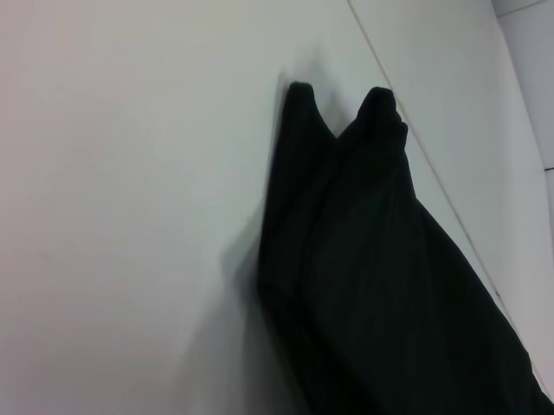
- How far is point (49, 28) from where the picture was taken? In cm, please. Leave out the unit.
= 14.6
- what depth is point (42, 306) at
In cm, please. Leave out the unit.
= 13.1
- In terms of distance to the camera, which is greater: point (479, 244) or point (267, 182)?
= point (479, 244)
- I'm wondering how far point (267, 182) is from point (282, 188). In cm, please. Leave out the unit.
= 0.8
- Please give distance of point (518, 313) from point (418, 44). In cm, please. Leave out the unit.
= 36.8
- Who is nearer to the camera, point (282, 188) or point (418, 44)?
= point (282, 188)
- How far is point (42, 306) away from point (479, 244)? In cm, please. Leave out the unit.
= 48.2
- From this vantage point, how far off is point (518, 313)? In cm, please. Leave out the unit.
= 64.8
